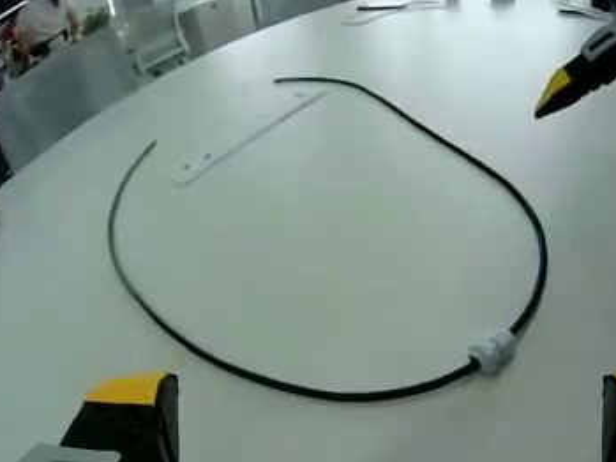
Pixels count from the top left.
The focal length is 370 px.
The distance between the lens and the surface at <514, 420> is 19 cm.
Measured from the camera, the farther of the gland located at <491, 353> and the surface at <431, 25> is the surface at <431, 25>.
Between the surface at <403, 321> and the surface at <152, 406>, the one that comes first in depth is the surface at <152, 406>.
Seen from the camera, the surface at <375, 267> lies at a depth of 31 cm.
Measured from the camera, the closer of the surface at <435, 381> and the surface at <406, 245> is the surface at <435, 381>.
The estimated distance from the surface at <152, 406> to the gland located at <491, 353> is 20 cm.
